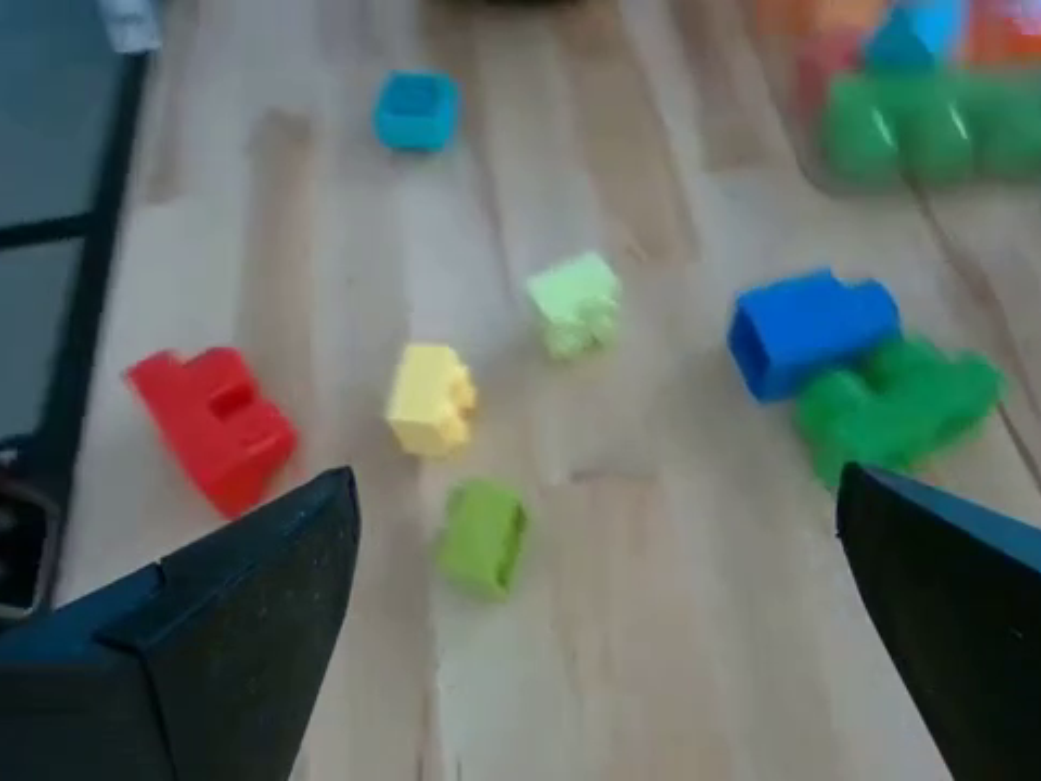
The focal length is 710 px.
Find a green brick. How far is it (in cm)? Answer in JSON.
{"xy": [883, 411], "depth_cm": 23.8}
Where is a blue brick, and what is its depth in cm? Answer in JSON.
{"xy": [810, 322], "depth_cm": 25.7}
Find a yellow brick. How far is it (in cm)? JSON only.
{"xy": [430, 411], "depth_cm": 25.1}
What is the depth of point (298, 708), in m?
0.09
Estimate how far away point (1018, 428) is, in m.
0.26
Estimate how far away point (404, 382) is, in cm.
25.7
